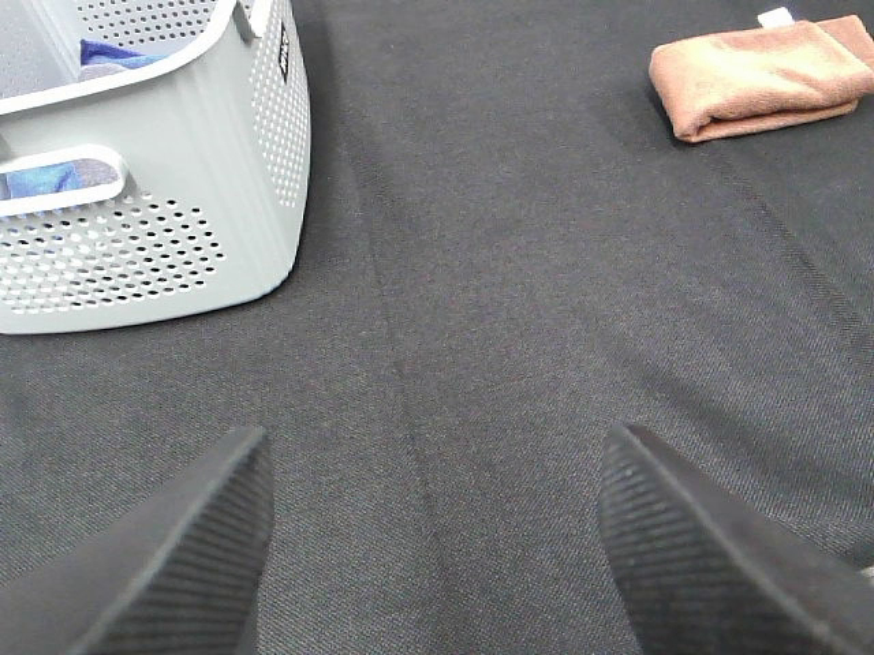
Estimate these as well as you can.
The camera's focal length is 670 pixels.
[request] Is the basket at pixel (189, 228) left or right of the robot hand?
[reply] The lateral correction needed for the basket at pixel (189, 228) is to the left.
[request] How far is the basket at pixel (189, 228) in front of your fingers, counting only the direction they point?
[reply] Along the tool axis, the basket at pixel (189, 228) sits beyond the tool tip by 25.4cm.
